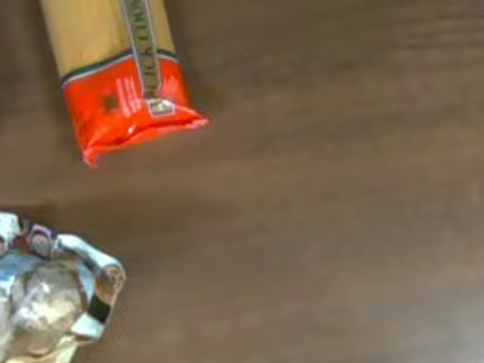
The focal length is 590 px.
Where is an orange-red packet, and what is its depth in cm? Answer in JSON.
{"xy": [102, 0], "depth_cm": 39.5}
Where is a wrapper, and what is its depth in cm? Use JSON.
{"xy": [33, 309], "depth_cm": 35.7}
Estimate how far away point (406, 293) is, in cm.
43.2
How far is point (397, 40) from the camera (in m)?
0.442
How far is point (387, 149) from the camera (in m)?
0.436
